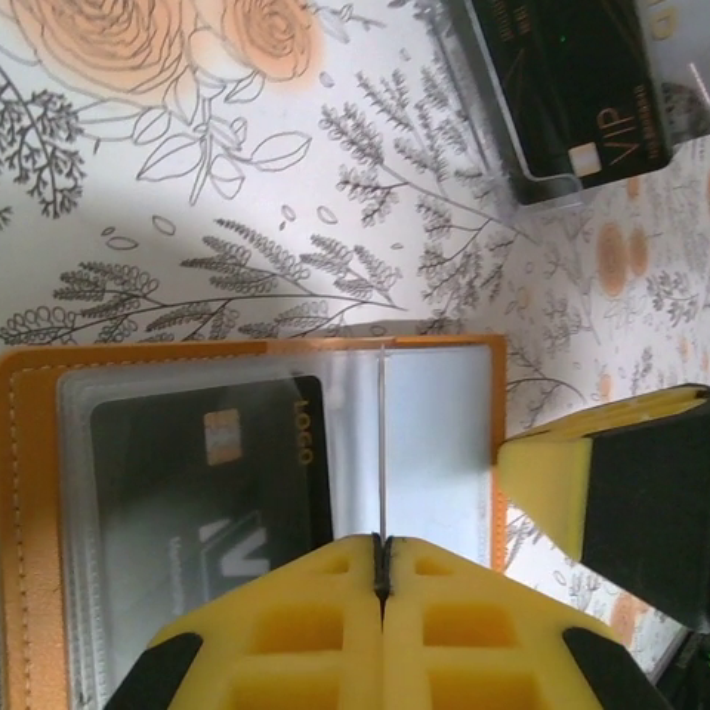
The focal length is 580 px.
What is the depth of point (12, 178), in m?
0.102
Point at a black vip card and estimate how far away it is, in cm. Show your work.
Location: (589, 89)
Opposite edges: (502, 100), (647, 66)
Size in pixels = √((647 - 502)² + (100 - 66)²) = 149 px
Real size ≈ 4.6 cm
Distance = focal length · real size / size in pixels = 580 · 4.6 / 149 = 17.9 cm
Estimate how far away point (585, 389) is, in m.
0.279
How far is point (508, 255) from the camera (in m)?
0.225
